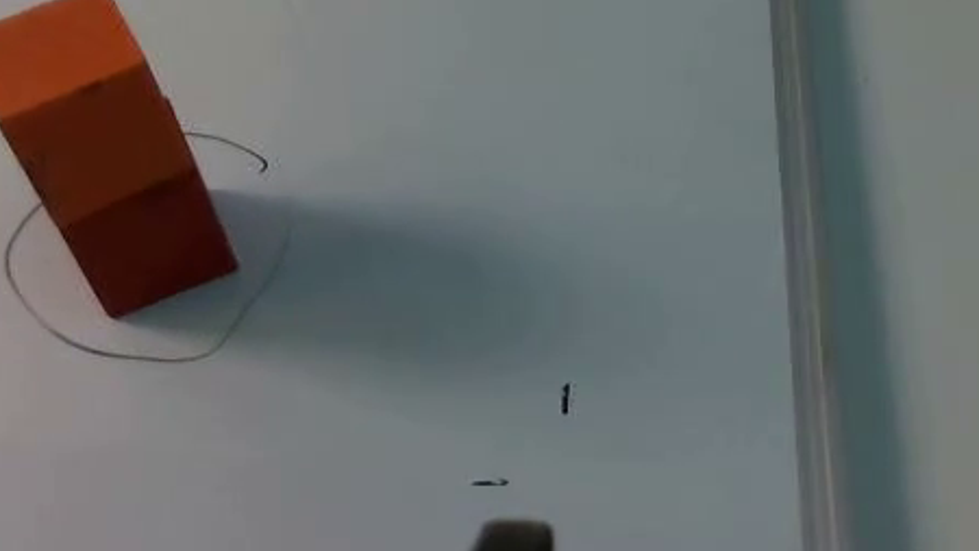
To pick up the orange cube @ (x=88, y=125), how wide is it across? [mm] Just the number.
48
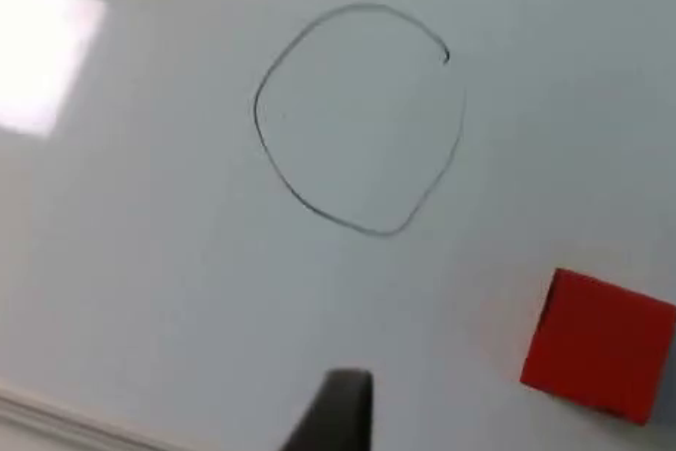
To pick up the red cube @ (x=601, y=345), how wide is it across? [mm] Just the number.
48
